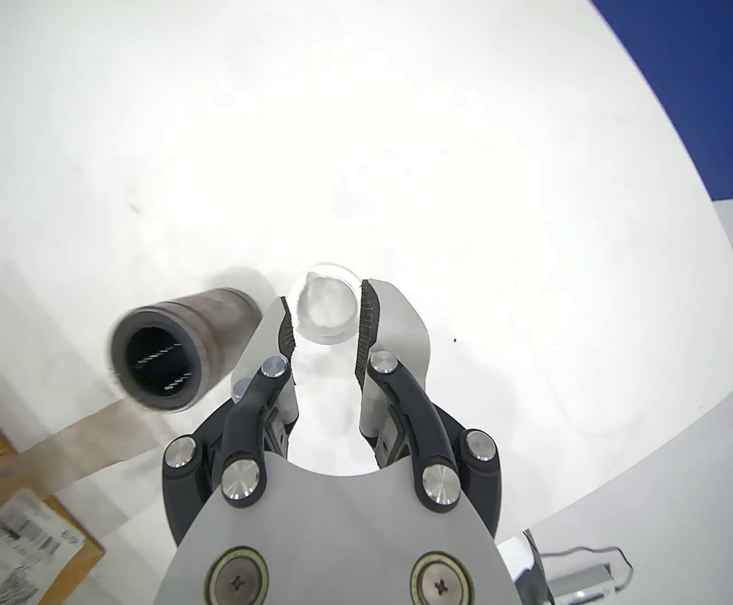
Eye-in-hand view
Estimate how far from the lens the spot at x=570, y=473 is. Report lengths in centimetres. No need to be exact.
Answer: Somewhere near 18 cm.
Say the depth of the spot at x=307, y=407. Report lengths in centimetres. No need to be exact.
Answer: Approximately 20 cm.
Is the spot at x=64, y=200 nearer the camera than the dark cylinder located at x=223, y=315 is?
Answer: nope
